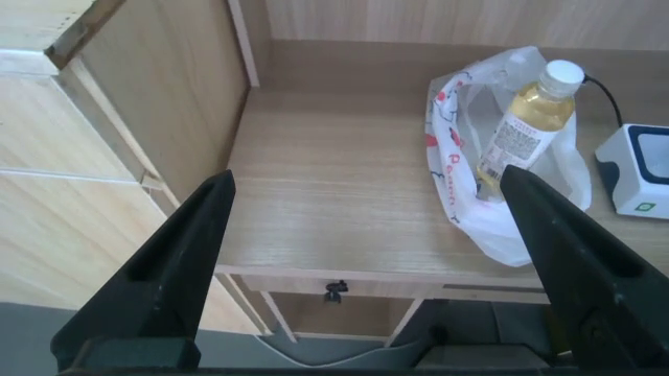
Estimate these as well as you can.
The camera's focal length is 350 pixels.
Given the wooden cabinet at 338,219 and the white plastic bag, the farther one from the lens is the white plastic bag.
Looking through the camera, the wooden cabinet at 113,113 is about 29.5 centimetres away.
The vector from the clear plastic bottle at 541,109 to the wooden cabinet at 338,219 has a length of 26.0 centimetres.
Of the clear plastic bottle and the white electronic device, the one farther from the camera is the white electronic device.
